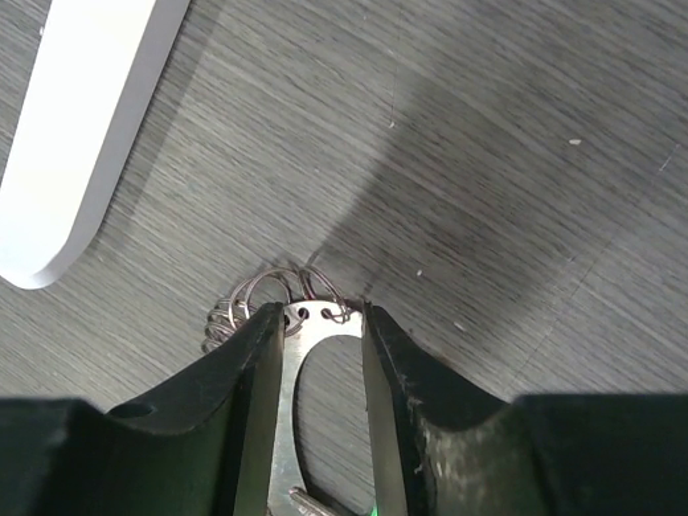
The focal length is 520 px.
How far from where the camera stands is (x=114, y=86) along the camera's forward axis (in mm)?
150

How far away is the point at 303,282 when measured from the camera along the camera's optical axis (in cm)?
17.6

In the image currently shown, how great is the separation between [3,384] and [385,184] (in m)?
0.209

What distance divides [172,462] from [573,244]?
0.130m

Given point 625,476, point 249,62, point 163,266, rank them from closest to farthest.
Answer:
1. point 625,476
2. point 249,62
3. point 163,266

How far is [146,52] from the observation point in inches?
5.90

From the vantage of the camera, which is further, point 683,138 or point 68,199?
point 68,199

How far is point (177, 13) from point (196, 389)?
11.9cm

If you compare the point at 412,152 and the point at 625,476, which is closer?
the point at 625,476

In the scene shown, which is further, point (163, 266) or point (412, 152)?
point (163, 266)

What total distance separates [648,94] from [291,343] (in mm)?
129

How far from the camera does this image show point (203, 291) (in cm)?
18.9

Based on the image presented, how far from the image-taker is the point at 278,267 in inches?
6.81

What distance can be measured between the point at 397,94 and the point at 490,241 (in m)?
0.051

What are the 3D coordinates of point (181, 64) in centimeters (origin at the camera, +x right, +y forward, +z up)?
(-5.2, 16.3, 6.2)

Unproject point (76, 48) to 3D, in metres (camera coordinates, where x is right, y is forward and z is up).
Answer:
(-0.078, 0.147, 0.061)

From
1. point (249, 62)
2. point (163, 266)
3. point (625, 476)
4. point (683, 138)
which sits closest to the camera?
point (625, 476)

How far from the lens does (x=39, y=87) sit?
0.155 meters

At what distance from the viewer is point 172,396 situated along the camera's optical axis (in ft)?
0.264

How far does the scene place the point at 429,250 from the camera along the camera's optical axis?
0.161 meters

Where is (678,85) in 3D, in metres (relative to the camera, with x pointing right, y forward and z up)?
(0.083, 0.129, 0.043)

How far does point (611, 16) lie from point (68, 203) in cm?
16.7

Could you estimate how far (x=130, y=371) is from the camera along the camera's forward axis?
0.213m
